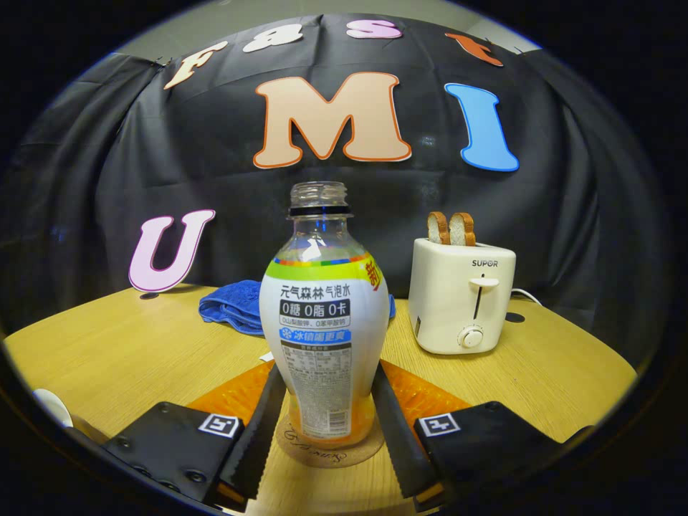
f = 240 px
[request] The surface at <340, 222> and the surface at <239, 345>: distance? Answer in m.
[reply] 0.312 meters.
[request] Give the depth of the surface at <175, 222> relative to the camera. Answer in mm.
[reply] 625 millimeters.
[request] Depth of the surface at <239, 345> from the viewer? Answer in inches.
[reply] 12.4 inches.
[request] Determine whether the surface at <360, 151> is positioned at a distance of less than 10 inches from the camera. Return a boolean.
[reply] False
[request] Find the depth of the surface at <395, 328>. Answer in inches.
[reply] 16.0 inches.
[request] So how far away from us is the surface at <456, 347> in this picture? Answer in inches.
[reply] 11.3 inches.
